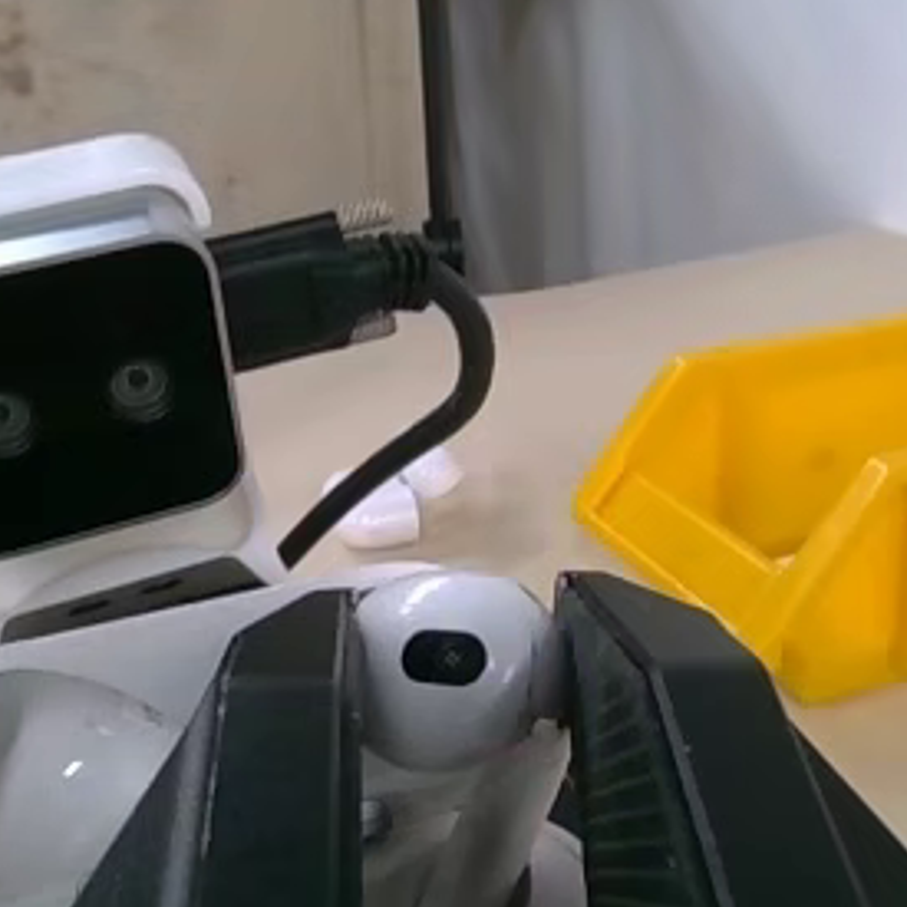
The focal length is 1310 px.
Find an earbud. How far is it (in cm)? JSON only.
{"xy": [460, 648], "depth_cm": 9.4}
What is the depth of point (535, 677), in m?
0.095
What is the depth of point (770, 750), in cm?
7.1
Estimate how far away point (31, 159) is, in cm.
16.2
